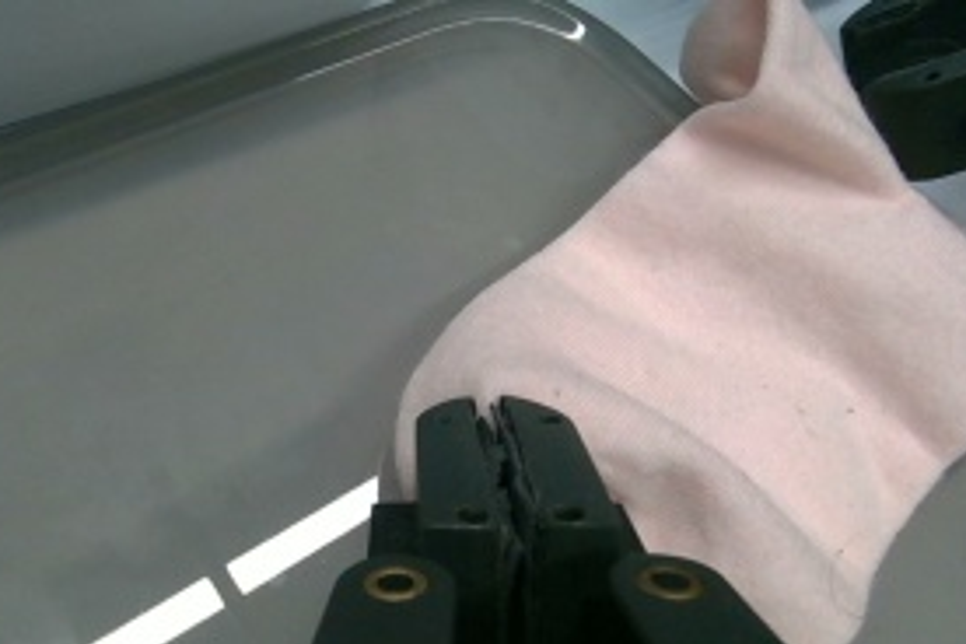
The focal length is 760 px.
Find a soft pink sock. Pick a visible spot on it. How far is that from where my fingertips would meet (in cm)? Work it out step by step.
Where the fingertips would meet: pixel (475, 470), depth ≈ 11.4 cm
Soft pink sock: pixel (733, 351), depth ≈ 12.9 cm
Ahead = object depth − fingertip depth = 12.9 − 11.4 = 1.5 cm
Right of the fingertips ≈ 4.5 cm
Down from the fingertips ≈ -1.9 cm
Distance = √(ahead² + right² + down²) = √(1.5² + 4.5² + (-1.9)²) = 5.1 cm
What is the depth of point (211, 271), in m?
0.14
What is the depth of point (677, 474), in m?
0.10
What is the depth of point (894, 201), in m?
0.14
